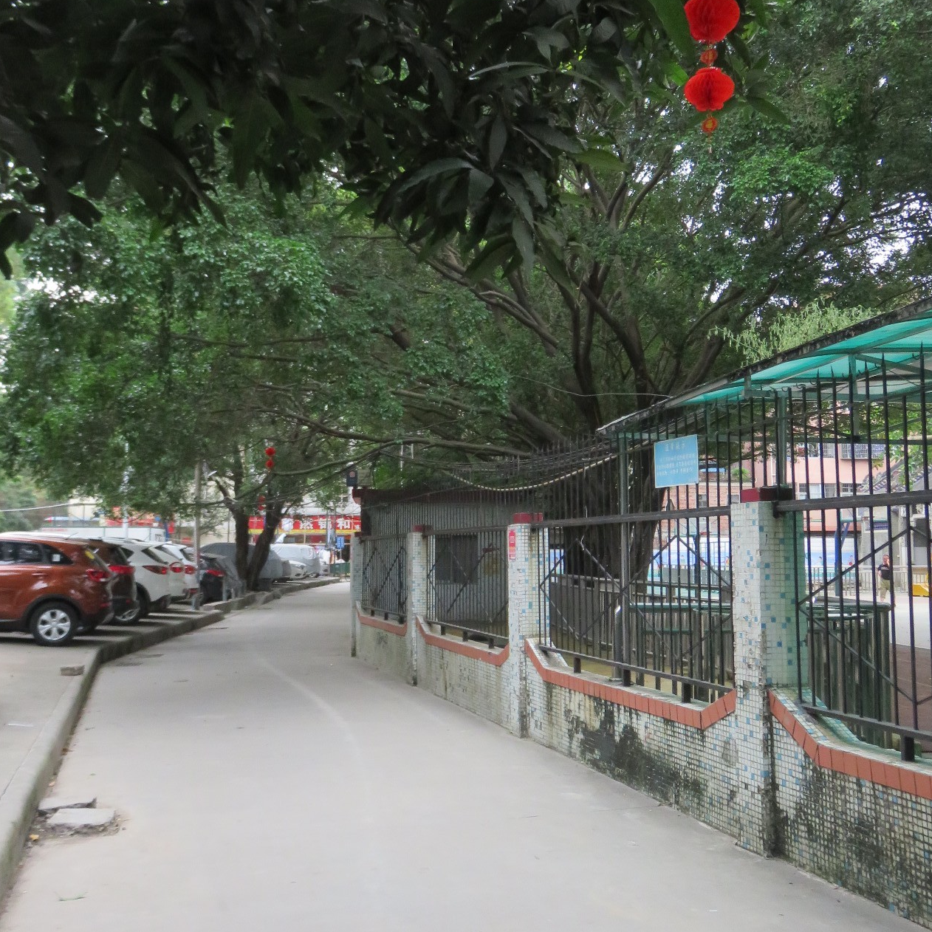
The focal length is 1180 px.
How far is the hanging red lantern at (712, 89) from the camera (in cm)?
346.7
